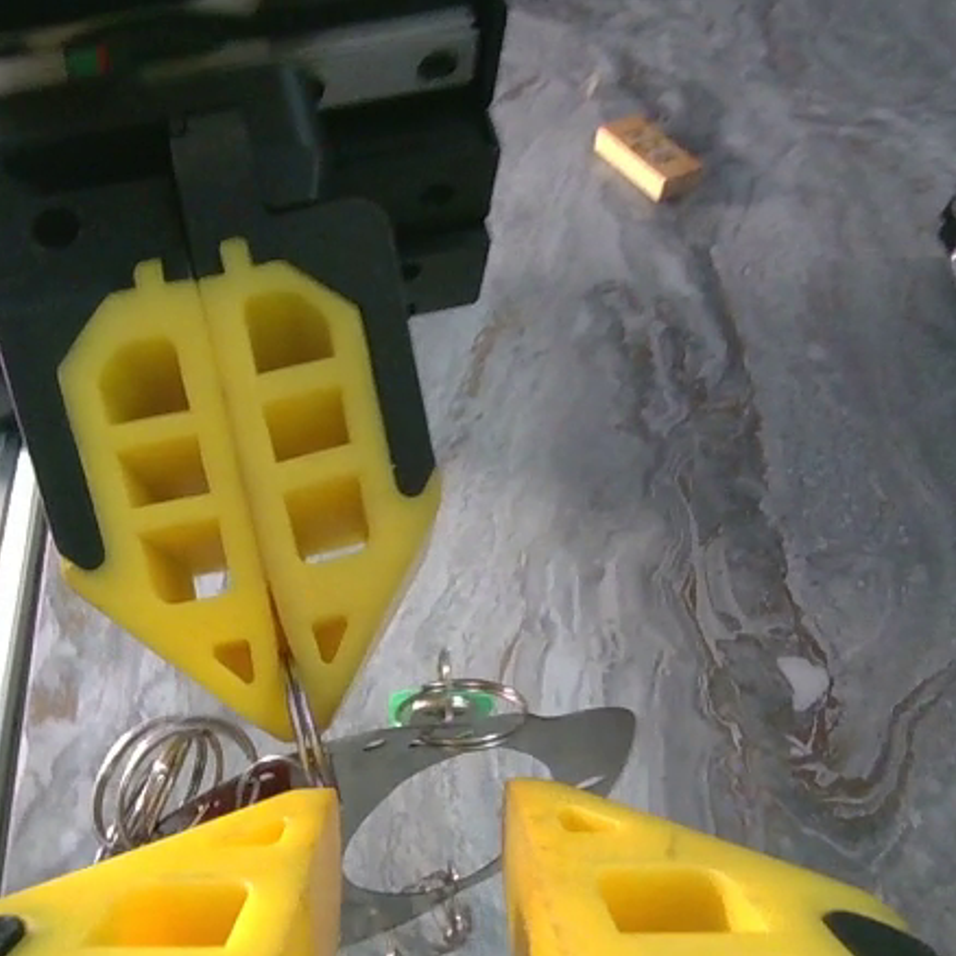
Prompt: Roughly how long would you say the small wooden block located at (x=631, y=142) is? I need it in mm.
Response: Estimated 63 mm.

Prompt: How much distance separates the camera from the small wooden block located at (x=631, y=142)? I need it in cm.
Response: 49.2 cm.

